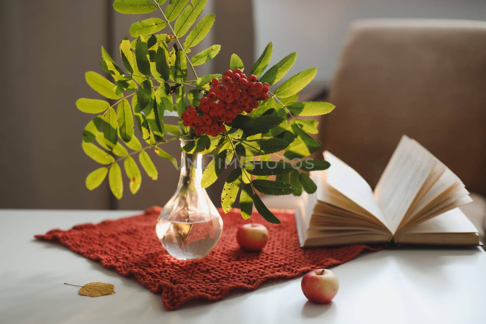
**Which is the far one, the rowan berry cluster or the spot at pixel x=352, y=237?**
spot at pixel x=352, y=237

**What distance is the apple at x=320, y=285 from the camera at (inches)?**
32.0

**At what distance from the camera does the clear glass vase at x=189, y=214 appear (inches)?**
36.0

**From where the camera sits, does the red knitted placemat lie nearer than the open book? True or false?**
True.

